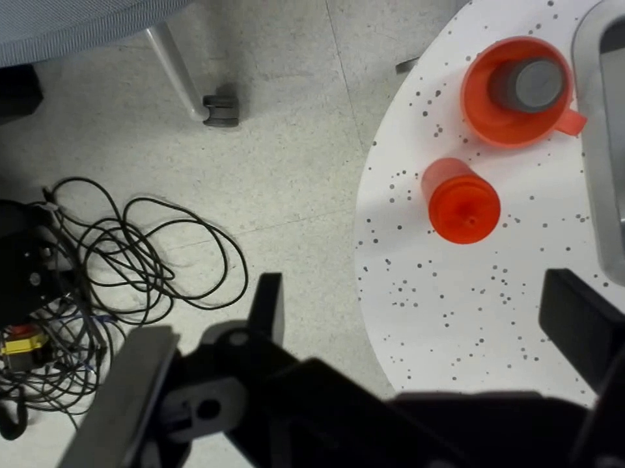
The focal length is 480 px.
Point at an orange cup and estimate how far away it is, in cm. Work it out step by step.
Location: (512, 129)
Endpoints: (507, 39), (530, 144)
Size in the image = sqrt((530 - 507)^2 + (144 - 39)^2) = 107 px
True size ≈ 5.7 cm
Distance from the camera = focal length * true size / size in the image = 480 * 5.7 / 107 = 25.6 cm
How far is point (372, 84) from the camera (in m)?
0.835
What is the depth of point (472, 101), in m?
0.259
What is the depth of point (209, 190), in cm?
93.2
